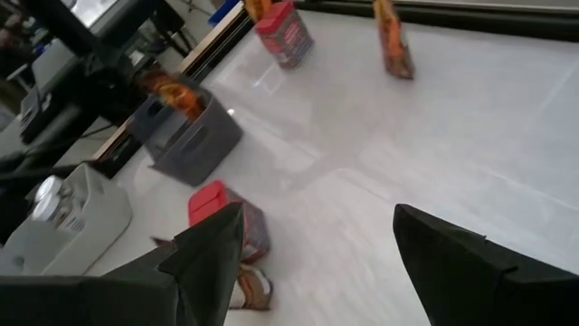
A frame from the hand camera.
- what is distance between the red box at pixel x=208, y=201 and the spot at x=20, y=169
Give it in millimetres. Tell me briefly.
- Between the red box at pixel x=208, y=201 and the spot at x=20, y=169, the distance is 799 millimetres.
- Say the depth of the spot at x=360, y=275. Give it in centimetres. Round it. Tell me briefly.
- Looking through the camera, the spot at x=360, y=275 is about 27 centimetres away.
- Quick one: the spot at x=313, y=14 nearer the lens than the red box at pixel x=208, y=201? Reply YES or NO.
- NO
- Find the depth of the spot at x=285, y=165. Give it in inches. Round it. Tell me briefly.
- The spot at x=285, y=165 sits 15 inches from the camera.
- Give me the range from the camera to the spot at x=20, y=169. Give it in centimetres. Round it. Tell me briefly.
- From the lens, the spot at x=20, y=169 is about 78 centimetres away.
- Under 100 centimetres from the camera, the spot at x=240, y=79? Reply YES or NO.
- YES
